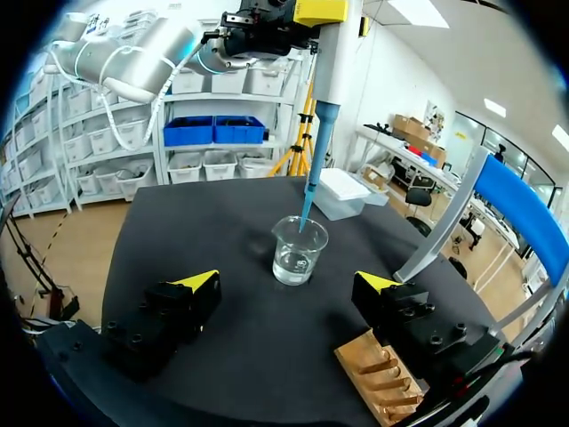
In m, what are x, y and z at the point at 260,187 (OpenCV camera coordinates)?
(-0.069, -0.053, 0.470)

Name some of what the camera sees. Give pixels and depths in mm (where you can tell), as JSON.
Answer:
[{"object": "wooden rack", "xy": [378, 379]}, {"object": "beaker", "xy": [299, 253]}, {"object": "pipette", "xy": [331, 53], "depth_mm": 105}]

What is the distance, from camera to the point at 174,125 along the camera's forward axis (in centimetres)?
141.3

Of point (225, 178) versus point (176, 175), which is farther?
point (225, 178)

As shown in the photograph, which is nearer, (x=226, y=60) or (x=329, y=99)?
(x=329, y=99)

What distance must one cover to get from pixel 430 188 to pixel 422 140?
3.797 feet

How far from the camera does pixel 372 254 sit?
13.05 inches

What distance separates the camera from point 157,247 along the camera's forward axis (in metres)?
0.25

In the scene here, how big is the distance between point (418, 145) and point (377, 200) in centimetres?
295.8

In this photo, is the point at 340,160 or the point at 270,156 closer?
the point at 270,156

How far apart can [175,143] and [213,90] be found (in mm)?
513

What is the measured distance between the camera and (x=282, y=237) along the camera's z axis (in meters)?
0.23

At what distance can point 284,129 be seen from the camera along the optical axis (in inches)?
80.32

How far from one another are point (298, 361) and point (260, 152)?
210.5 centimetres

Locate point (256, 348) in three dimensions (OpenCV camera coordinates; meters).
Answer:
(-0.037, 0.162, 0.170)

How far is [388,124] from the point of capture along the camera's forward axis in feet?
6.36

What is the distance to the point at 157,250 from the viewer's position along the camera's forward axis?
0.25 m

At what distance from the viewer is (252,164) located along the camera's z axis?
68.69 inches
